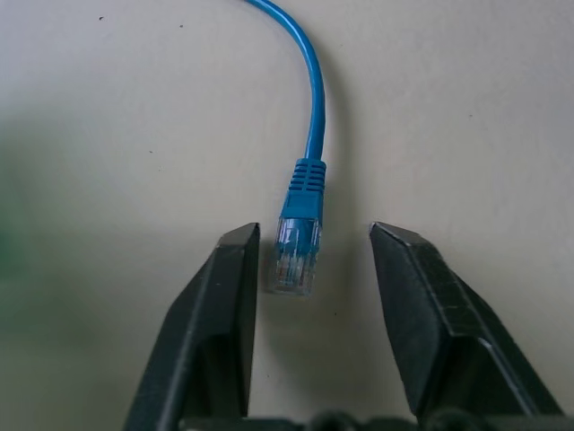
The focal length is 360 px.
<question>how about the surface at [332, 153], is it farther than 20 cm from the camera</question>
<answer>nope</answer>
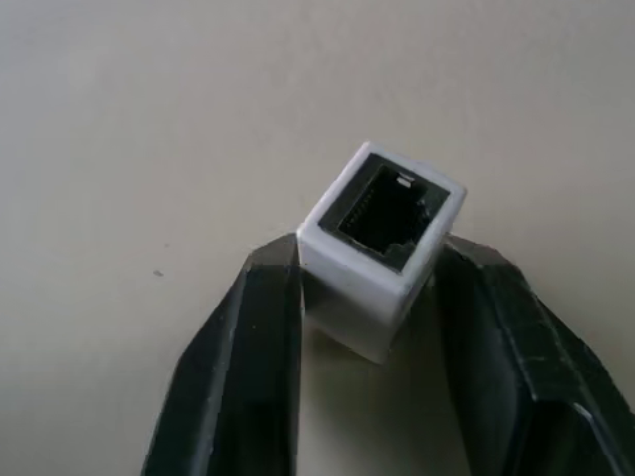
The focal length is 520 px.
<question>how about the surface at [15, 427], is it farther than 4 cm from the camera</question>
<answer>yep</answer>
